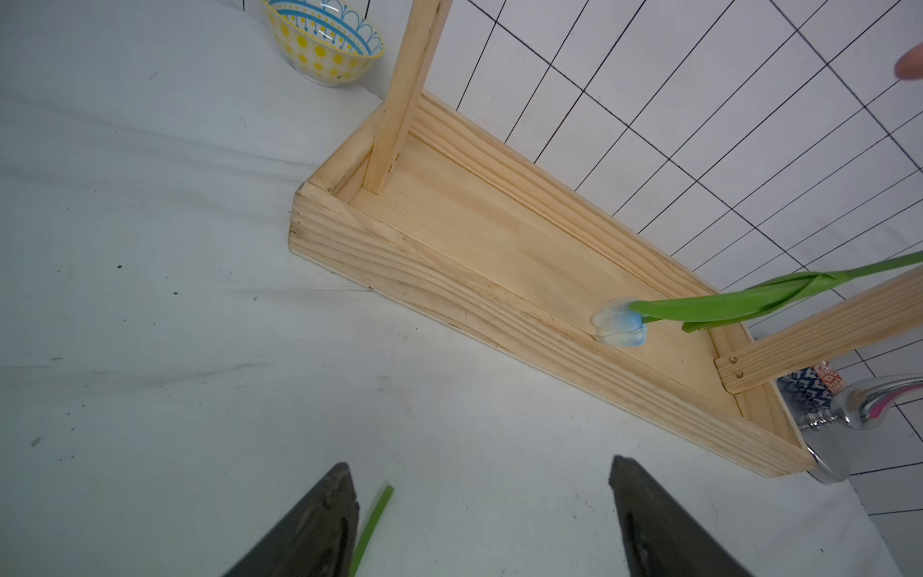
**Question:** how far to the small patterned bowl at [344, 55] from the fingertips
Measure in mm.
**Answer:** The gap between the jaw tips and the small patterned bowl at [344, 55] is about 355 millimetres.

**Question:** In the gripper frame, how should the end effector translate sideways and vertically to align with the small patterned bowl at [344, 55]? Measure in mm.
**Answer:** The sideways and vertical offset from the gripper's axis to the small patterned bowl at [344, 55] is 123 millimetres to the left and 135 millimetres up.

